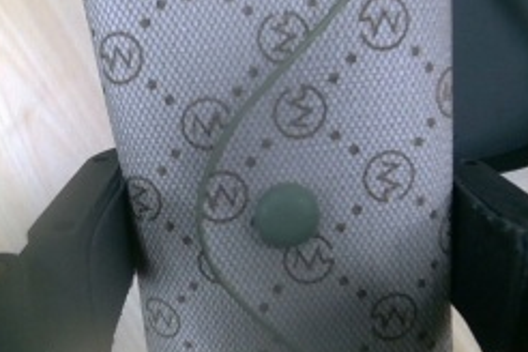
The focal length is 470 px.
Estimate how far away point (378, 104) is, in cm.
7.0
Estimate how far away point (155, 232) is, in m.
0.08
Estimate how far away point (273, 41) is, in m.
0.07
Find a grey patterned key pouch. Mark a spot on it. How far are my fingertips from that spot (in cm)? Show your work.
Where the fingertips would meet: pixel (274, 177), depth ≈ 11.2 cm
Grey patterned key pouch: pixel (273, 50), depth ≈ 7.0 cm
Ahead = object depth - fingertip depth = 7.0 - 11.2 = -4.2 cm
Right of the fingertips ≈ -0.3 cm
Down from the fingertips ≈ -2.1 cm
Straight-line distance = √(ahead² + right² + down²) = √((-4.2)² + (-0.3)² + (-2.1)²) = 4.7 cm
